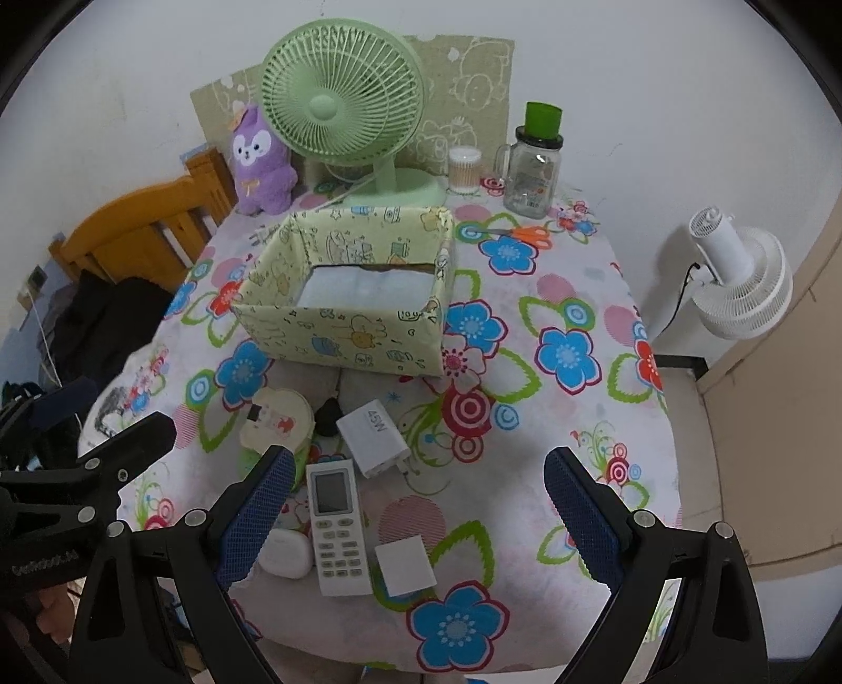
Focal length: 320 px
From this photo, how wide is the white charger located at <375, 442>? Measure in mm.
Somewhere near 46 mm.
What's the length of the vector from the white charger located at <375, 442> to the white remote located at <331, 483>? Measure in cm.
I get 5.3 cm.
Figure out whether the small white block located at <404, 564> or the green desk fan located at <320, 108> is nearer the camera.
The small white block is closest.
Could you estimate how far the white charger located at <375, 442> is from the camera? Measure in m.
Somewhere near 0.271 m.
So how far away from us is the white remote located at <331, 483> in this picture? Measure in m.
Around 0.259 m.
